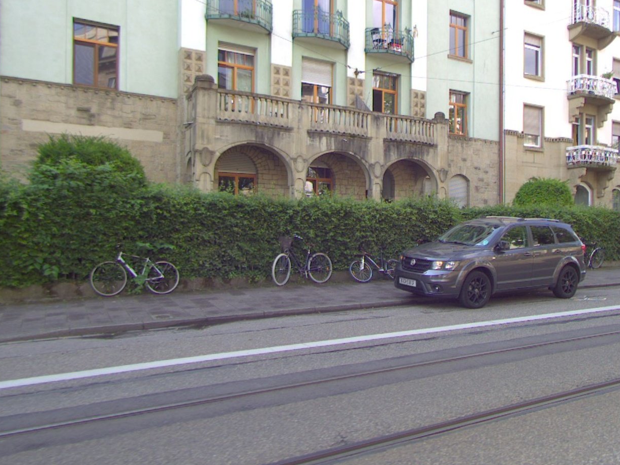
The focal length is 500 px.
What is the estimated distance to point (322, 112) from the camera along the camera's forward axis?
16.8m

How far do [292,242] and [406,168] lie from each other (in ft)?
31.9

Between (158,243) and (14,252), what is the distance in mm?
2539

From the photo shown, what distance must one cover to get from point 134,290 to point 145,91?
330 inches

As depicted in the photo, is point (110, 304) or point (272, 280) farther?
point (272, 280)

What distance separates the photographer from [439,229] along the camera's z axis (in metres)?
11.2

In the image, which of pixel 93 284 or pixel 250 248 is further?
pixel 250 248

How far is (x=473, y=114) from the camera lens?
22.6 meters

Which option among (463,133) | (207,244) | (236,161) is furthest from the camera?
(463,133)

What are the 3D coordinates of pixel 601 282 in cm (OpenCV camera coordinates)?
(776, 128, 1289)

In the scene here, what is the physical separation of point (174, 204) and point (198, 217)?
0.57 metres

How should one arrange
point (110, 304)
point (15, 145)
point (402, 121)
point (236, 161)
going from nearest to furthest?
point (110, 304)
point (15, 145)
point (236, 161)
point (402, 121)

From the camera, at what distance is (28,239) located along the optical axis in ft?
31.7

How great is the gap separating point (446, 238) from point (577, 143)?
1835 cm

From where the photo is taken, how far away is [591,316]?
8.06 meters

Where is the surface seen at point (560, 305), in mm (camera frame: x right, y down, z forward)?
(4728, 1327, 9218)

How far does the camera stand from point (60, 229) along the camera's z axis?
10.4 metres

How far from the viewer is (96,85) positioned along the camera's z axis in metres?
15.5

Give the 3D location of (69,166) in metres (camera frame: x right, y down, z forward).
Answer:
(-4.73, -1.25, 10.15)

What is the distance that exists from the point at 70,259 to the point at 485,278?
8.16 metres

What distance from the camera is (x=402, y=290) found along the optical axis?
10605mm

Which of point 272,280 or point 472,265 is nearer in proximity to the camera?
point 472,265

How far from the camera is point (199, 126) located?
49.1ft
